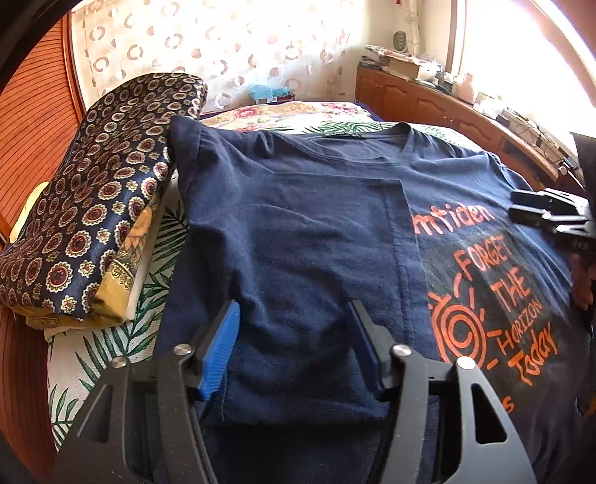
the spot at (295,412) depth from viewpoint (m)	0.087
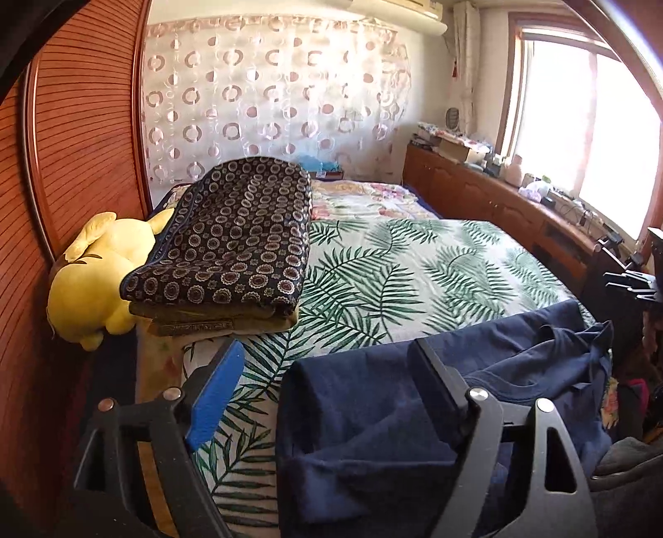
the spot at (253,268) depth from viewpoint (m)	0.216
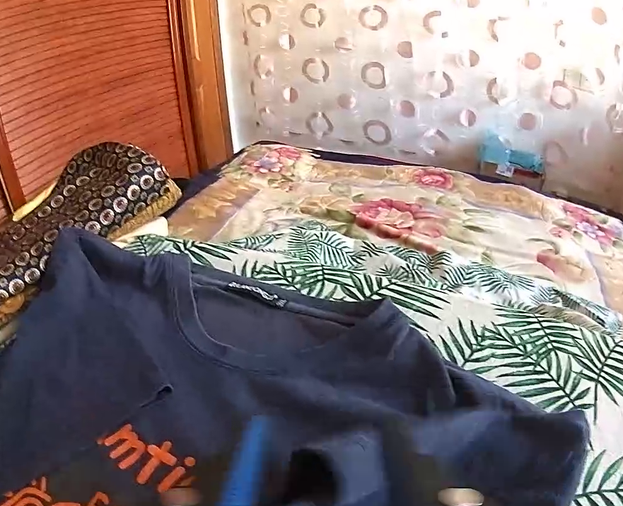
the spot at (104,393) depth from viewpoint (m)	0.246
